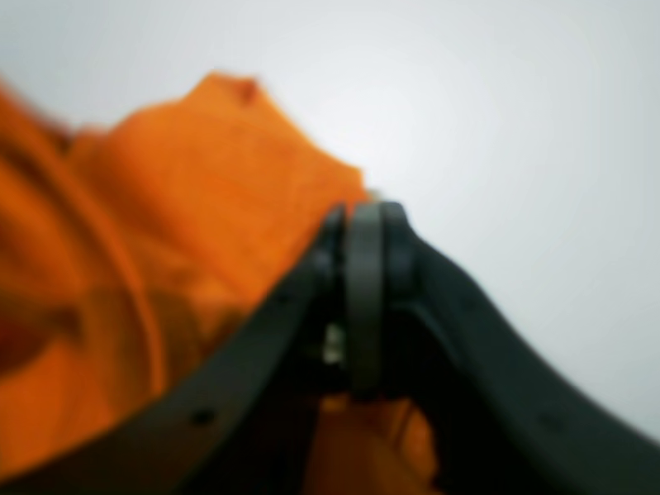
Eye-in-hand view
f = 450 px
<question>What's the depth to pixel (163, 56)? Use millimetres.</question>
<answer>179 mm</answer>
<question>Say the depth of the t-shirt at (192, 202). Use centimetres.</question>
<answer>15.4 cm</answer>
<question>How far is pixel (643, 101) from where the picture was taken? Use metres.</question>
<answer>0.120 m</answer>
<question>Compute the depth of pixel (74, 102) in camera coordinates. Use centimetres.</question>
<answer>19.0 cm</answer>
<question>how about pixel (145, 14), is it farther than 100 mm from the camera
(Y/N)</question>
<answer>Y</answer>
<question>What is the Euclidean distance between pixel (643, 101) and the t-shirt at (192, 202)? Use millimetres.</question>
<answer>140 mm</answer>
